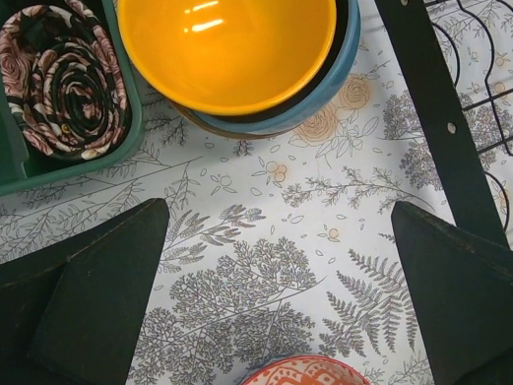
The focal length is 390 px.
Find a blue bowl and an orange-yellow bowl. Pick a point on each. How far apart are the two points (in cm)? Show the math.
Blue bowl: at (317, 94), depth: about 19.4 cm
Orange-yellow bowl: at (227, 10), depth: about 22.4 cm
Offset across the image: about 7.3 cm
Depth offset = 22.4 - 19.4 = 3.0 cm
Total distance = sqrt(offset across the image^2 + depth offset^2) = sqrt(7.3^2 + 3.0^2) = 7.9 cm
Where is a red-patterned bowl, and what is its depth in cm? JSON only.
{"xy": [300, 374], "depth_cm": 28.2}
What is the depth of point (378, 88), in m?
0.321
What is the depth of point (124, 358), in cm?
11.2
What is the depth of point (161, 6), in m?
0.208
